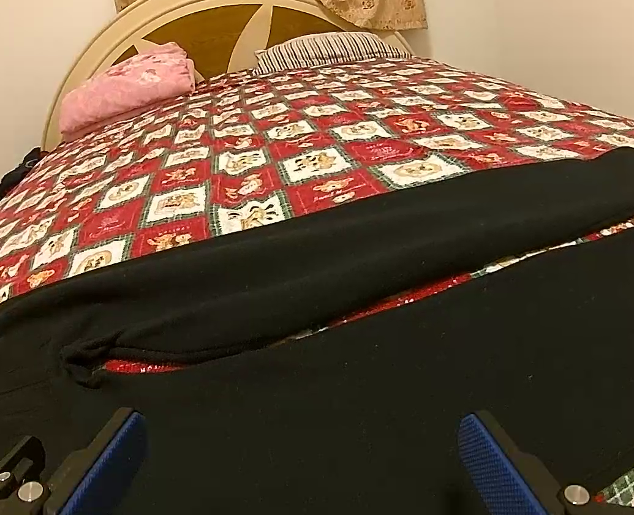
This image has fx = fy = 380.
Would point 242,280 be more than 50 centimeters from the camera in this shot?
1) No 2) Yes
1
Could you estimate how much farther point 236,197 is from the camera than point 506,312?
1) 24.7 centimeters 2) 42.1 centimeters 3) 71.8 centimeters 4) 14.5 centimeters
1
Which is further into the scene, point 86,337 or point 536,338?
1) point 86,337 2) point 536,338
1
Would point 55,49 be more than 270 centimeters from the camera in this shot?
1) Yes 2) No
2
